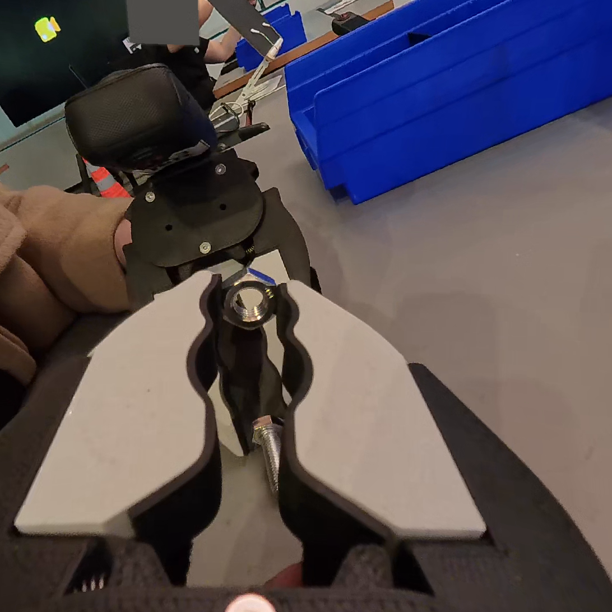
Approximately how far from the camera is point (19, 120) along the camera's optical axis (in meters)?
3.648

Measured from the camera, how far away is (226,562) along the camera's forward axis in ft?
0.615

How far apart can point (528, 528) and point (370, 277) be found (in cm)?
25.2

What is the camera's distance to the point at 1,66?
3.373 metres

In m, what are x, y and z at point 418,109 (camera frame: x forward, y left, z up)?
(0.364, -0.082, 0.151)

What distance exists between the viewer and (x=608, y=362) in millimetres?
207

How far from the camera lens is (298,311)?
4.38 inches

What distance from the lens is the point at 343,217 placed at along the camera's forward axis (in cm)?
39.8

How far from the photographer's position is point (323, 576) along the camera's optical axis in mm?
171

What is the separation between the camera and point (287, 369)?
0.346 feet

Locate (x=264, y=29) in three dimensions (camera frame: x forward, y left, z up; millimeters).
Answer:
(1534, 157, 934)

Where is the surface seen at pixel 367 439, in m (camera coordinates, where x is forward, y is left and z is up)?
(0.079, -0.010, -0.023)

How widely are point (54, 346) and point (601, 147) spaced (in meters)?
0.471

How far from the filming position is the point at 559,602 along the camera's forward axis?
0.060 meters
